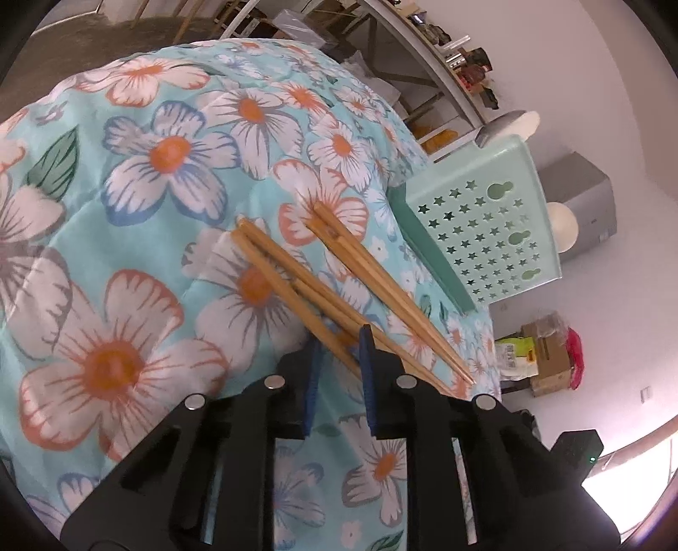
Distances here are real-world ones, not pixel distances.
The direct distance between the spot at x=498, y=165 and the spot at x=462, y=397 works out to 215 millimetres.
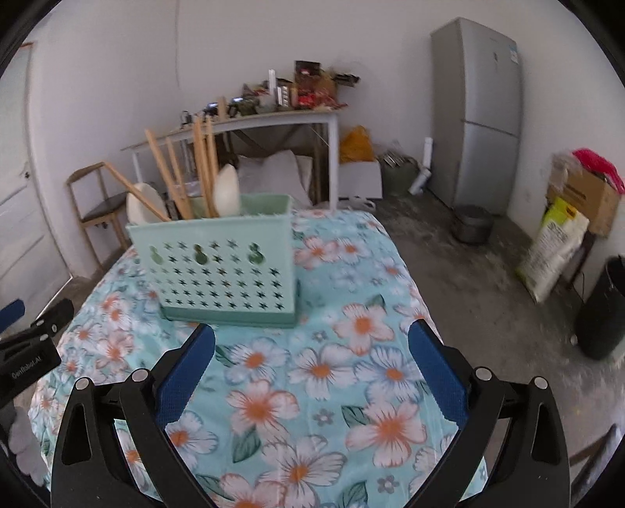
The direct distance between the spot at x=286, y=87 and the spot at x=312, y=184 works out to 706 millimetres.
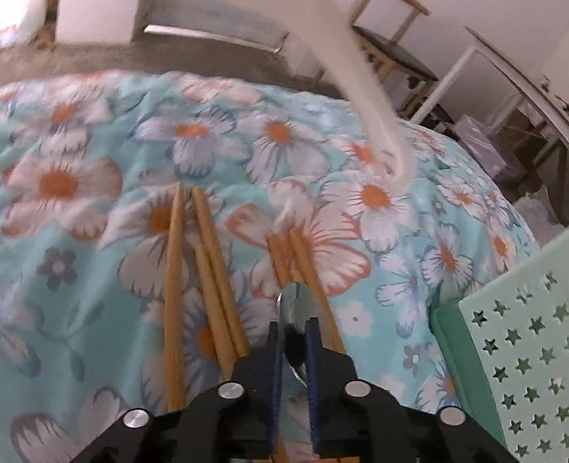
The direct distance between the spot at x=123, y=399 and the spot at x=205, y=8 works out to 1783 millimetres.
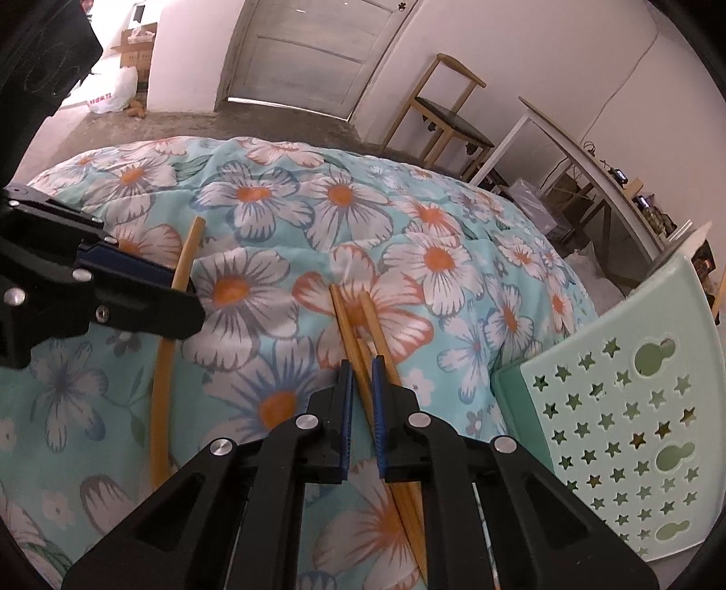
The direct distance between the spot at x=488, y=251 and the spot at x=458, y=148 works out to 1757 millimetres.
